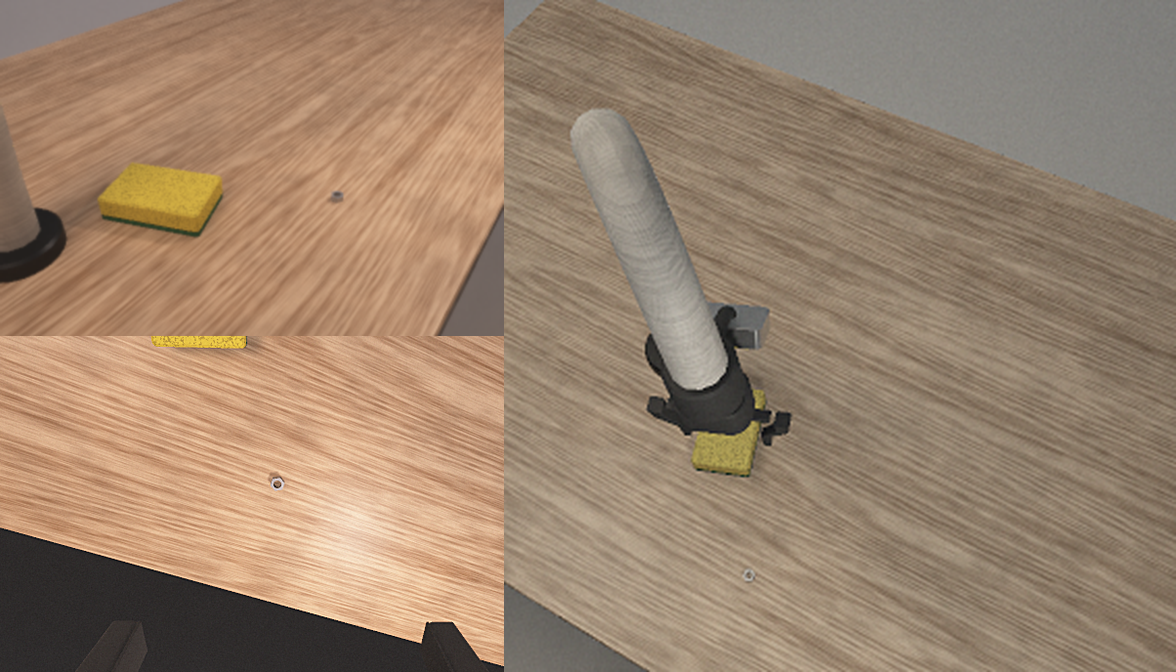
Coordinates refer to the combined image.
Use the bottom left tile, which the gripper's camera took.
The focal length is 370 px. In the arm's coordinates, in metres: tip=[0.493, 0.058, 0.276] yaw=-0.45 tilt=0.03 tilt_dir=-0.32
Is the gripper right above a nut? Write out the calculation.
Nut: pixel (279, 486)
Spot straight below the gripper: (277, 421)
Error right in the picture ~ 0.002 m
Error up in the picture ~ -0.064 m
Picture right, in the arm's axes = (cos(yaw), sin(yaw)) = (cos(-0.45), sin(-0.45)) = (0.900, -0.435)
Picture up, in the arm's axes = (-sin(yaw), cos(yaw)) = (0.435, 0.900)
Move = error right * picture right + error up * picture up = 0.002 * (0.900, -0.435) + (-0.064) * (0.435, 0.900) = (-0.026, -0.058) m
Target = tip + move = (0.493, 0.058) + (-0.026, -0.058) = (0.467, 0.000) m
Length of the move = sqrt((-0.026)**2 + (-0.058)**2) = 0.064 m
Lined up (within 0.02 m)? 0.064 >= 0.02, so no
